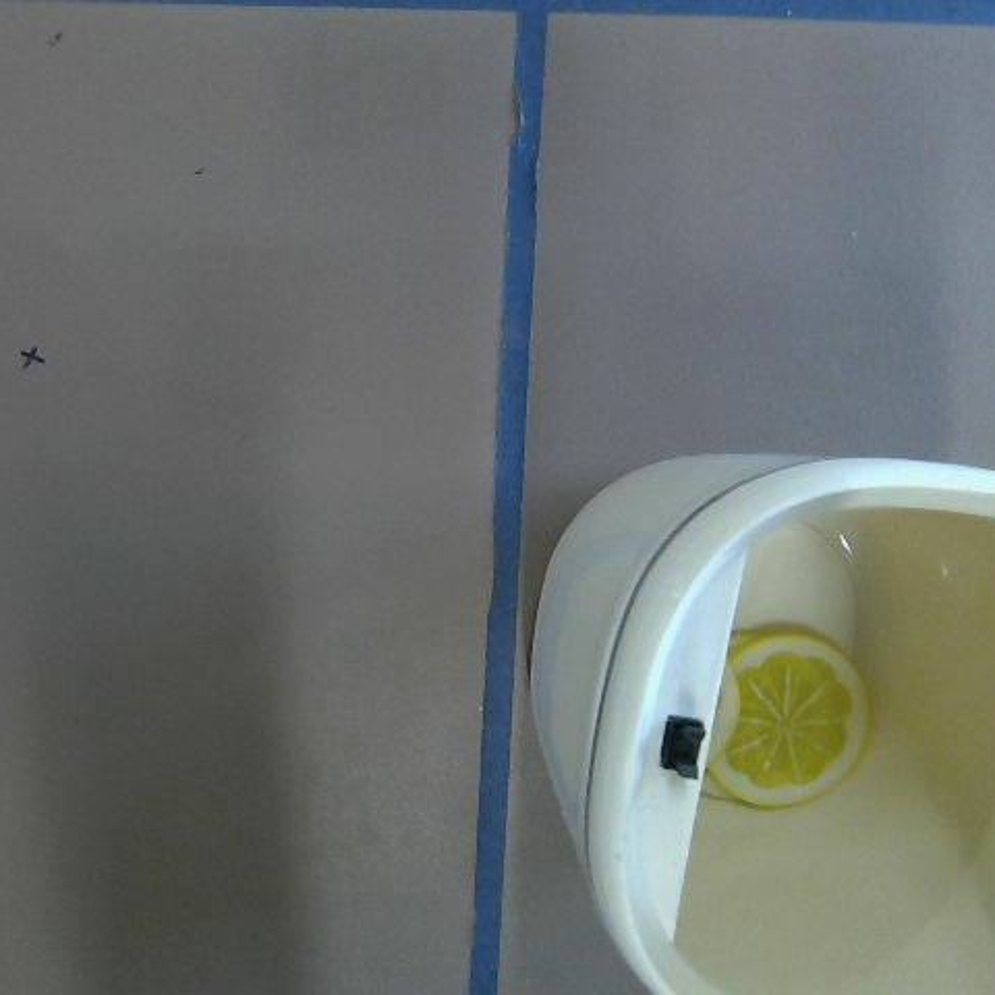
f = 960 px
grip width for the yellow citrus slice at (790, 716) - 46 mm
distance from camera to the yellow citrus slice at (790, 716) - 327 mm
